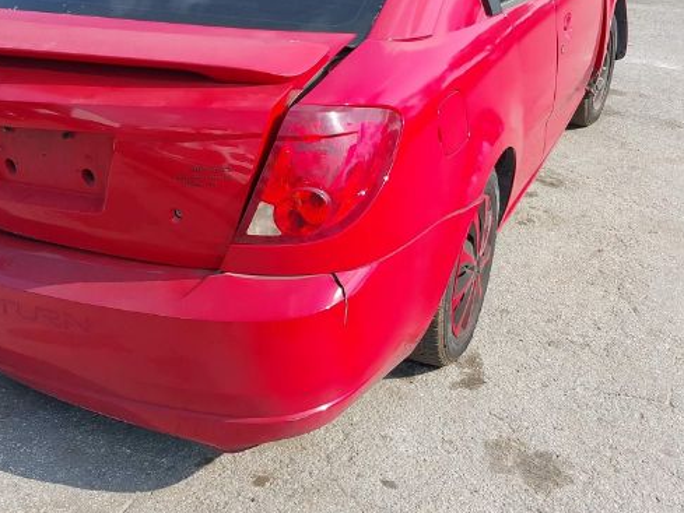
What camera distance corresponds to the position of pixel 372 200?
2.28 metres

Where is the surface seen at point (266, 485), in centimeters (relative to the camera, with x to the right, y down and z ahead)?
(-21, 63, 265)

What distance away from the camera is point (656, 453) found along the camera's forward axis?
9.43 ft

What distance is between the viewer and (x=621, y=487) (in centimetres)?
273

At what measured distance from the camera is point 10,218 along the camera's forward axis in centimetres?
248

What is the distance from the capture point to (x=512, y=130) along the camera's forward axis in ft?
10.5

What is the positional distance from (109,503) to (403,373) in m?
1.09

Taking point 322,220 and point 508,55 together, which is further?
point 508,55

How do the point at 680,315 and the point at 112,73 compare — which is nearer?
the point at 112,73

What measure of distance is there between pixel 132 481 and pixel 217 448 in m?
0.31

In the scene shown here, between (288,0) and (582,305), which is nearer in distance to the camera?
(288,0)

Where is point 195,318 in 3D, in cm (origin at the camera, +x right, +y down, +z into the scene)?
(-35, 15, 224)

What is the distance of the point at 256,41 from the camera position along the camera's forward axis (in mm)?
2420

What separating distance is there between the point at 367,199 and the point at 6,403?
139 centimetres

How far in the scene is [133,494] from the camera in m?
2.57

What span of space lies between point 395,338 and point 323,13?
925 millimetres

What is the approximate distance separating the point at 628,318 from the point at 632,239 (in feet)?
2.52

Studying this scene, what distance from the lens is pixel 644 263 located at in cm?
409

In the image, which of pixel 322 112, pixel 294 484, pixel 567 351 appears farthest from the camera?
pixel 567 351

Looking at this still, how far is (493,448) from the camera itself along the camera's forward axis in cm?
286

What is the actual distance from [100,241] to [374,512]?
1022 millimetres

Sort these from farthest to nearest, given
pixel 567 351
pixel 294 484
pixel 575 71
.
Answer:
pixel 575 71 → pixel 567 351 → pixel 294 484

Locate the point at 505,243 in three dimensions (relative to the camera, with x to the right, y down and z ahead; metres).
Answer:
(0.71, -0.06, 4.18)
